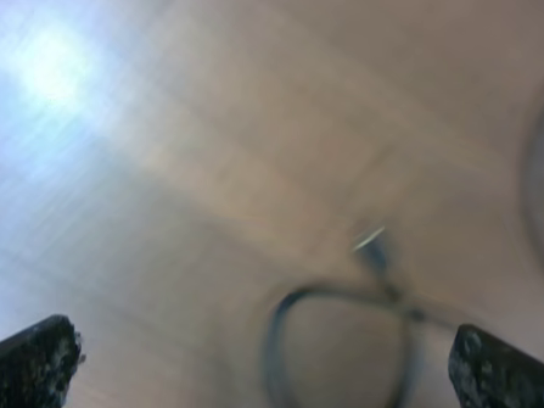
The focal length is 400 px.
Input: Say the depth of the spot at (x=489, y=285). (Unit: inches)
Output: About 11.3 in from the camera.
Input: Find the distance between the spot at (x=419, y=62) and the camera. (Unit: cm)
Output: The depth is 28.4 cm.
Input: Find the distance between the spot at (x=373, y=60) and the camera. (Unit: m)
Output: About 0.276 m.
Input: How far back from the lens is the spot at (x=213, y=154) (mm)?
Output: I'd say 247 mm.
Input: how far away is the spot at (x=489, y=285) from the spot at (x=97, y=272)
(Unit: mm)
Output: approx 266 mm
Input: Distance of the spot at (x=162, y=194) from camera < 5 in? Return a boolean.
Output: false
